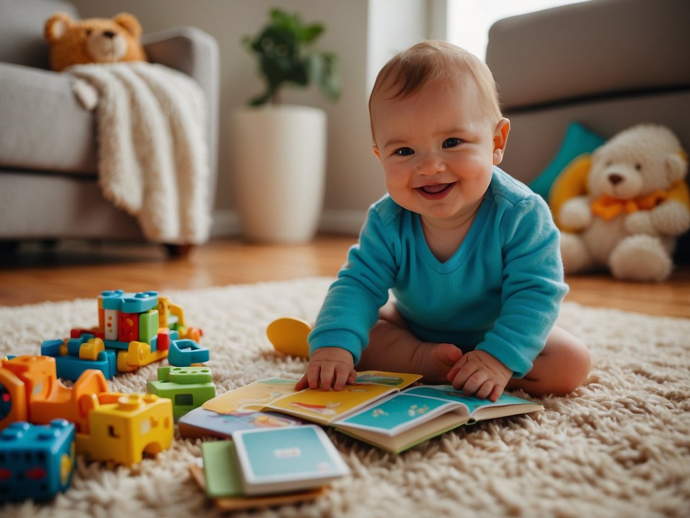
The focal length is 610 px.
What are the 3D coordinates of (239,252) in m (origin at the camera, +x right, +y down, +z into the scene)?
(-0.41, -0.03, 2.34)

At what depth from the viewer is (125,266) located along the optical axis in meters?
1.84

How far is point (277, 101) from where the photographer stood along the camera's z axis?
9.04 ft

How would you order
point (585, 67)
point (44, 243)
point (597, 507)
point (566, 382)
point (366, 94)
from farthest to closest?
point (366, 94) > point (44, 243) > point (585, 67) > point (566, 382) > point (597, 507)

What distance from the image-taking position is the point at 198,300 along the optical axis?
4.13 feet

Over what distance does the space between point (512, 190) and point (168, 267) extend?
1.31 metres

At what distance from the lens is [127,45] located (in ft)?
6.66

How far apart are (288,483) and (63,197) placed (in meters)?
1.50

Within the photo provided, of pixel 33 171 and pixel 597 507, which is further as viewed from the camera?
pixel 33 171

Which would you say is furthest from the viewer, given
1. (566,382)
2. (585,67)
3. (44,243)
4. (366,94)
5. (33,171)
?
(366,94)

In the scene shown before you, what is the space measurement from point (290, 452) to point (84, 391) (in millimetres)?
205

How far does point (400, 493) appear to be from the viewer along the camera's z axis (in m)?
0.47

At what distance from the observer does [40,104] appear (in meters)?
1.57

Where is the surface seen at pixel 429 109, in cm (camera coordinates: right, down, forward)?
(9, -16, 67)

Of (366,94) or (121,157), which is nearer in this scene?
(121,157)

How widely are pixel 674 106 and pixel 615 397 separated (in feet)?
4.68

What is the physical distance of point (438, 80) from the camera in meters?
0.68

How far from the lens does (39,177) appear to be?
1644 millimetres

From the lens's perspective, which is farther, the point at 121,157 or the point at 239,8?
the point at 239,8

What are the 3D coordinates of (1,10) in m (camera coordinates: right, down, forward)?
(-1.17, -0.85, 2.05)

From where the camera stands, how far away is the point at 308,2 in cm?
305

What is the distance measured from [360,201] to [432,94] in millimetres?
2420

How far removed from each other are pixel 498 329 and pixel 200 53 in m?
1.69
